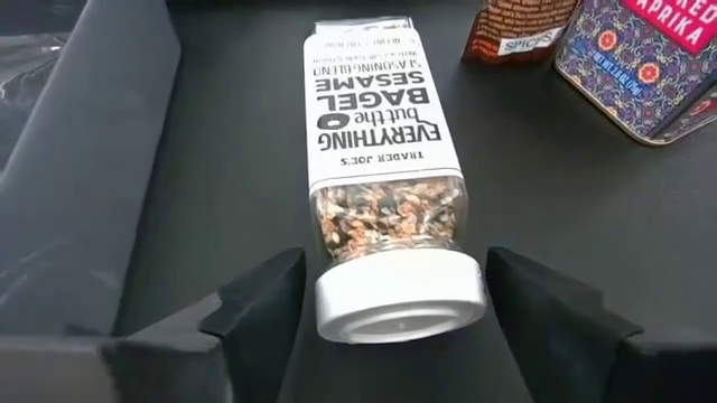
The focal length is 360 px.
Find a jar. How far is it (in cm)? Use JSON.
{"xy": [399, 283], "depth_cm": 7.9}
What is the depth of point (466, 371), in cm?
10.9
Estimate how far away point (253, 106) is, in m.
0.165
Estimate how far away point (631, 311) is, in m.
0.117
